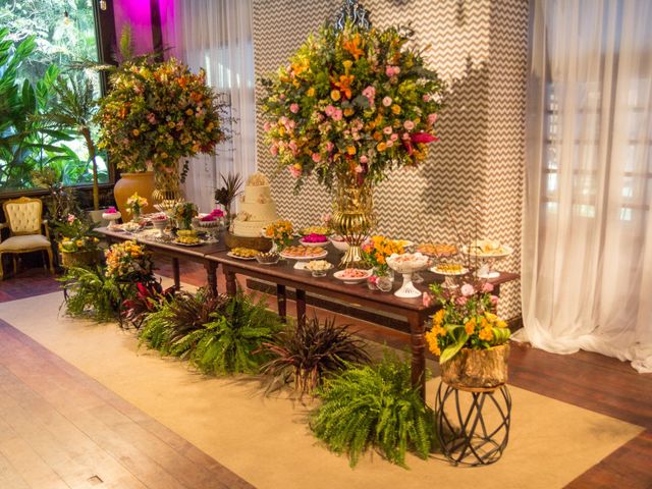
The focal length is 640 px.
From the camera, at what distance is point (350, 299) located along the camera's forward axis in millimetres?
3834

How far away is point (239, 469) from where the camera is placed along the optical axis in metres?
3.35

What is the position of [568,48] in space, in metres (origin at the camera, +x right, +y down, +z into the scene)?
(1.82, -1.47, 4.79)

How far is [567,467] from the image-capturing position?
3273 mm

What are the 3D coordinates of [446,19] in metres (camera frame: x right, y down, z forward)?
(0.95, -1.77, 5.04)

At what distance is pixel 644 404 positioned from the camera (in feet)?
13.1

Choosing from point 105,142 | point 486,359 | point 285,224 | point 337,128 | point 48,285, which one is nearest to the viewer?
point 486,359

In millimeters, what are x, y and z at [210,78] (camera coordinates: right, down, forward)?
(-1525, -2183, 8422)

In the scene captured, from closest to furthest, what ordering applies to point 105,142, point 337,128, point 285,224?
point 337,128 < point 285,224 < point 105,142

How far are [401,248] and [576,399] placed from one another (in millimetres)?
1504

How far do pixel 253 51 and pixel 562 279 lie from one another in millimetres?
4489

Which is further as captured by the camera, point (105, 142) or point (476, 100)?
point (105, 142)

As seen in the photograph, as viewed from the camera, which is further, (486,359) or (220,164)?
(220,164)

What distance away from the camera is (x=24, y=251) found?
8.12 metres

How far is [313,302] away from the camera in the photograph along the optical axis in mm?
6496

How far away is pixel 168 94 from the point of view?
5707 millimetres

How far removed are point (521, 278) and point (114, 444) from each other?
3384 millimetres

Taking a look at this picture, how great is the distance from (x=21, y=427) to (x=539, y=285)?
3914 millimetres

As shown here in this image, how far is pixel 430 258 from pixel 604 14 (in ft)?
7.18

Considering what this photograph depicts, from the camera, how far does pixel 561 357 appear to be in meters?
4.84

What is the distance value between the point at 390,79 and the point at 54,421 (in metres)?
2.97

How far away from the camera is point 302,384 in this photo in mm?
4242

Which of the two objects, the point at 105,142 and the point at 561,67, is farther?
the point at 105,142
